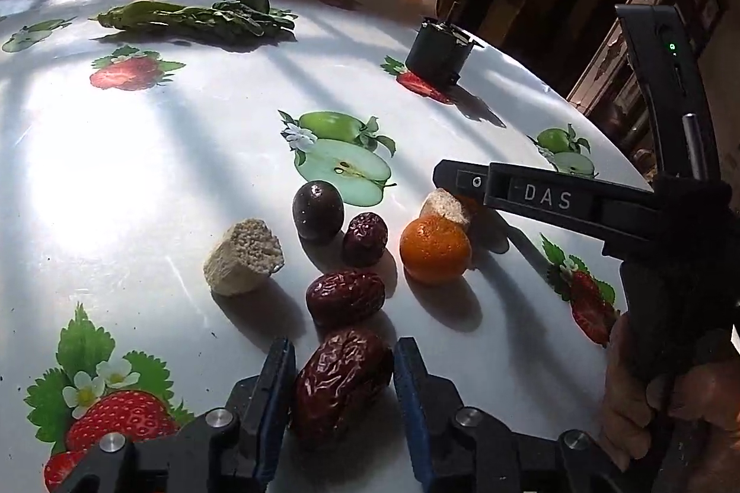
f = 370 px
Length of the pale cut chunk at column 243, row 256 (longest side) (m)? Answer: around 0.032 m
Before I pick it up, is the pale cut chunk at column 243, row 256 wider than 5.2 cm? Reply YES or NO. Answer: NO
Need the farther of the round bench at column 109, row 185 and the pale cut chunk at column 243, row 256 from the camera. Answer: It would be the round bench.
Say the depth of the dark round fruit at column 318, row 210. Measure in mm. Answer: 152 mm.
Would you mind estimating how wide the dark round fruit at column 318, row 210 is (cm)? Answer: Around 2.2 cm, I'd say.
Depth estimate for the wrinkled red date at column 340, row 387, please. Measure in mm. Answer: I'd say 101 mm.
